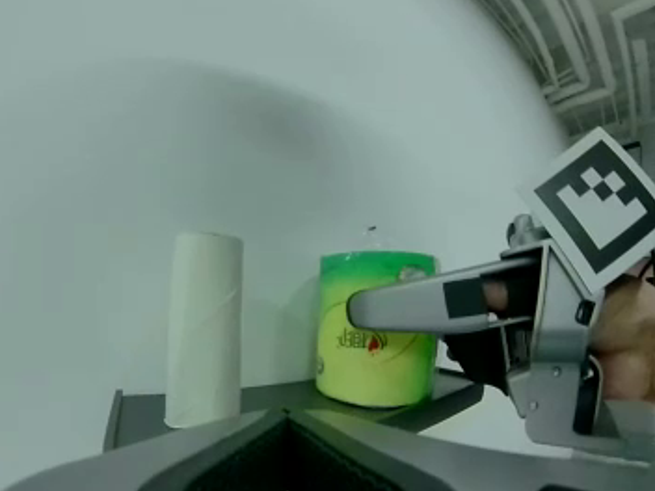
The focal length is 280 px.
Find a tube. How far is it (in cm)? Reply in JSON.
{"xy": [205, 328], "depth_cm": 13.1}
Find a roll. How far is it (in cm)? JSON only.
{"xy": [371, 359], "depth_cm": 17.1}
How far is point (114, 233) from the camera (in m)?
0.173
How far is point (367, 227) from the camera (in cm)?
28.0
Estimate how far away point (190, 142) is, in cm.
20.1
